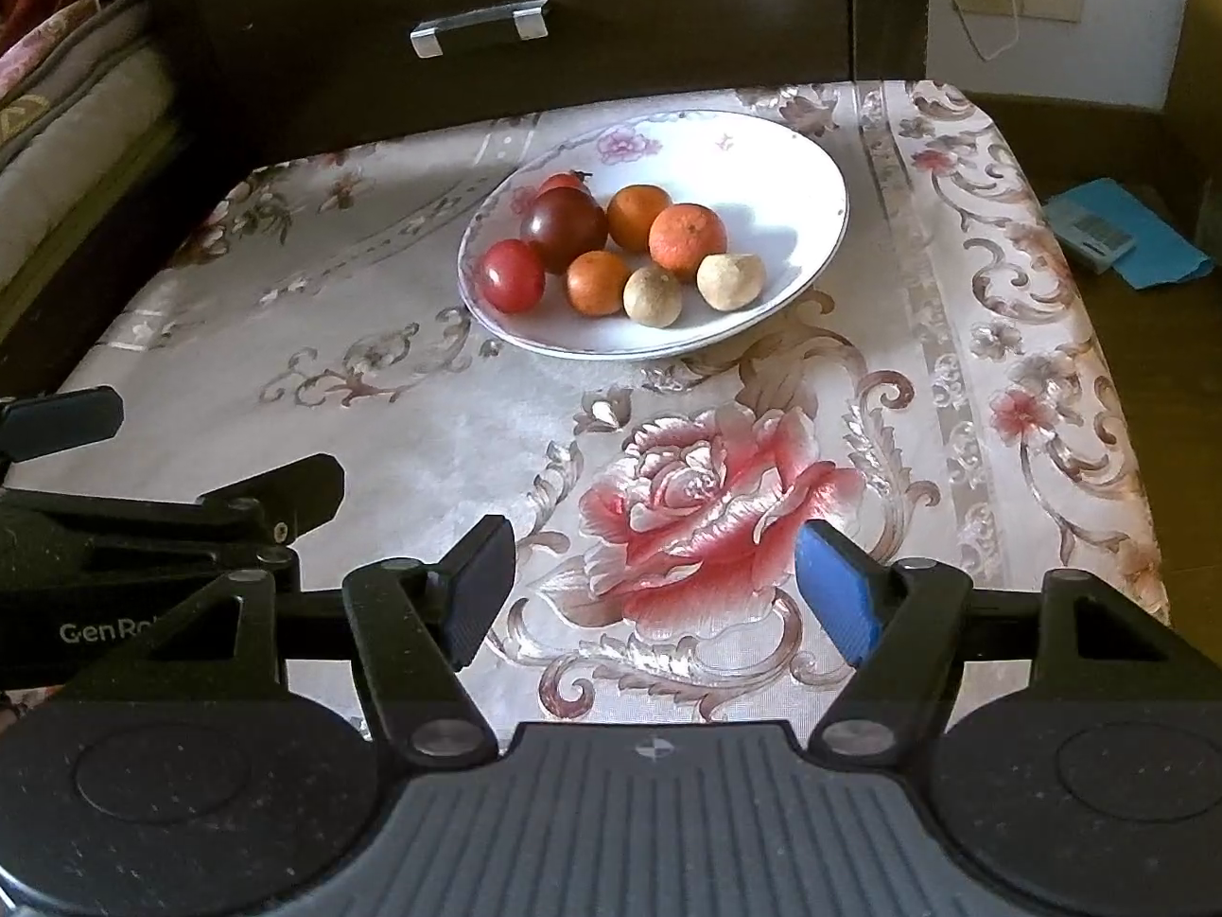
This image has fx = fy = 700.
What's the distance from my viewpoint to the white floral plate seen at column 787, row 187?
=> about 33.8 centimetres
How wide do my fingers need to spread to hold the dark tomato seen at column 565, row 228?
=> about 3.6 centimetres
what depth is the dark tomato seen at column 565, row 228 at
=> about 31.4 centimetres
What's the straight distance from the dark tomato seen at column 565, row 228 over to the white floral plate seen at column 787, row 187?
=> about 11.2 centimetres
